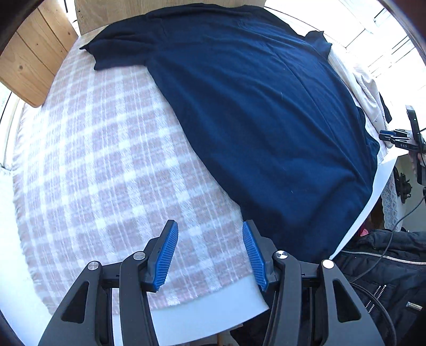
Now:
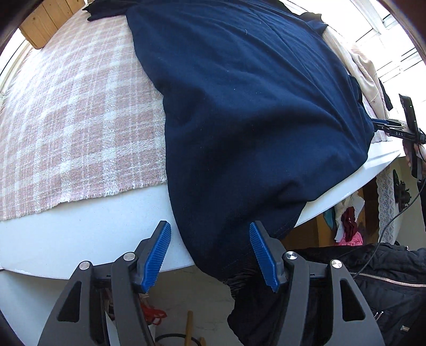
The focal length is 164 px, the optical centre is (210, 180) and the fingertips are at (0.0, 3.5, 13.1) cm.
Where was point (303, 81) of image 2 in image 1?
[328, 144]
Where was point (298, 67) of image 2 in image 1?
[322, 126]
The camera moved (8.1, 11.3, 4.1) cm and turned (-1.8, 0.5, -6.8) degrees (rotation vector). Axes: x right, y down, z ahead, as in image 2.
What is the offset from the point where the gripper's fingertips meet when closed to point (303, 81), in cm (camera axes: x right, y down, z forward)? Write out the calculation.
In image 1: (328, 144)
Lens distortion: too large to triangulate
Depth by eye ≈ 17.5 cm
Right of the camera ≈ 13.4 cm
Down from the camera ≈ -14.3 cm
Offset = (right, down, depth) − fingertips = (13.4, -14.3, 17.5) − (0.0, 3.5, 13.1) = (13.4, -17.8, 4.4) cm
Between the fingers? no
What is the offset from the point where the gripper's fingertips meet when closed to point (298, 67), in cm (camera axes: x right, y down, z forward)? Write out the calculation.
In image 1: (322, 126)
Lens distortion: too large to triangulate
Depth by eye ≈ 18.4 cm
Right of the camera ≈ 13.7 cm
Down from the camera ≈ -17.8 cm
Offset = (right, down, depth) − fingertips = (13.7, -17.8, 18.4) − (0.0, 3.5, 13.1) = (13.7, -21.3, 5.3) cm
Between the fingers? no
